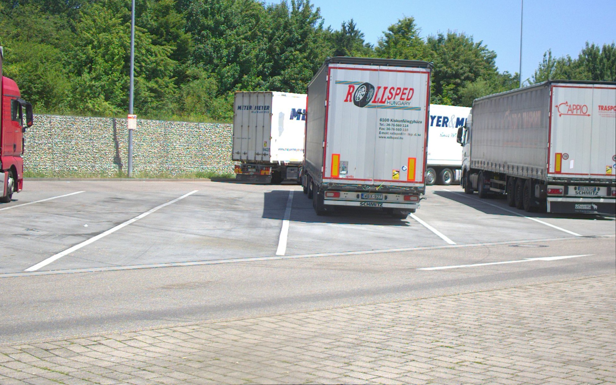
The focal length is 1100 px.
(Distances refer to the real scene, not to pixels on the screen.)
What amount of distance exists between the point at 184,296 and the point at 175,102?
41.8 metres

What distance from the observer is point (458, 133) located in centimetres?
5597

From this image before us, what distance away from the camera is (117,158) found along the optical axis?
157ft

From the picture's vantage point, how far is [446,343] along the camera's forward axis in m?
8.85

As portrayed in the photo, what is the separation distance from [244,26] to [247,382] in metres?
52.2

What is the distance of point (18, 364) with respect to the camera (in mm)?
7487

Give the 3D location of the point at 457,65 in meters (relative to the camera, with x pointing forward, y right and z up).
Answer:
(70.49, 9.72, 7.82)

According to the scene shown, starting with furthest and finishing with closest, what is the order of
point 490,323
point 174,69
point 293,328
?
point 174,69
point 490,323
point 293,328

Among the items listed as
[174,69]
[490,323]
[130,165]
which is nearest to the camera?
[490,323]

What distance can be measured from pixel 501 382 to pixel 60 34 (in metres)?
47.1

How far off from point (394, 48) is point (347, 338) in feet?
209

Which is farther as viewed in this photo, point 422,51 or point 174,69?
point 422,51

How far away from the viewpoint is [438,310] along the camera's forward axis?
10714mm

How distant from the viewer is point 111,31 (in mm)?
53132

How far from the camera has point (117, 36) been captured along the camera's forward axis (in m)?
51.5

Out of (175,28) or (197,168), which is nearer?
(197,168)

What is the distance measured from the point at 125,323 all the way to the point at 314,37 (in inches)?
2042

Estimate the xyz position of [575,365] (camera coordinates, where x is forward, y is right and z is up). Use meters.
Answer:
(8.07, 1.97, -1.29)

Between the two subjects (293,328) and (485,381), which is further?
(293,328)

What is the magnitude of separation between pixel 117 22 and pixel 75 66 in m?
2.89

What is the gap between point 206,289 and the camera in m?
13.4

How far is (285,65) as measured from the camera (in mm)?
60093

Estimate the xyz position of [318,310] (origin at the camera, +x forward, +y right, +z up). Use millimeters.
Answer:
(11380, 129, -1248)
